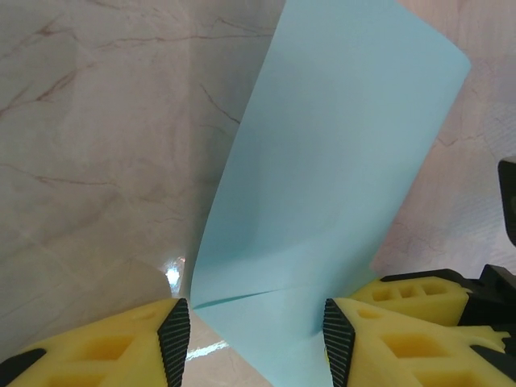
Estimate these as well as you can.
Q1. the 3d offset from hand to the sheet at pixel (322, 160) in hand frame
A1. 1.0 inches right / 1.3 inches up / 1.6 inches forward.

